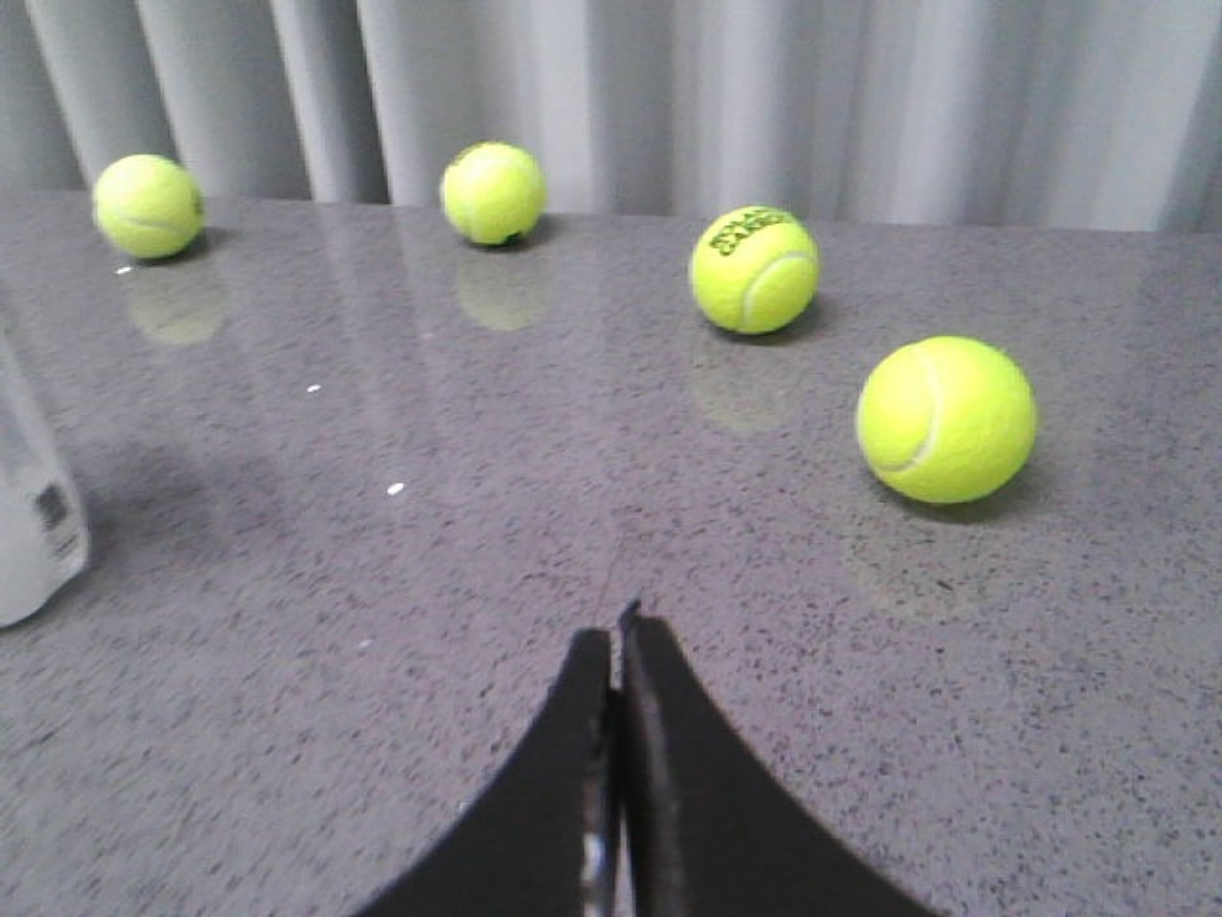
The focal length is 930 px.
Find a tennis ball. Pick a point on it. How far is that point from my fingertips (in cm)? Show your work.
Where the fingertips would meet: at (624, 692), depth ≈ 11.7 cm
Tennis ball: at (146, 199), depth ≈ 60.0 cm
Ahead = object depth - fingertip depth = 60.0 - 11.7 = 48.3 cm
Right of the fingertips ≈ -30.2 cm
Down from the fingertips ≈ -18.4 cm
Distance = √(ahead² + right² + down²) = √(48.3² + (-30.2)² + (-18.4)²) = 59.9 cm
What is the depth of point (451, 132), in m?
0.69
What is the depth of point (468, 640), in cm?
32.6
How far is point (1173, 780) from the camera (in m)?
0.27
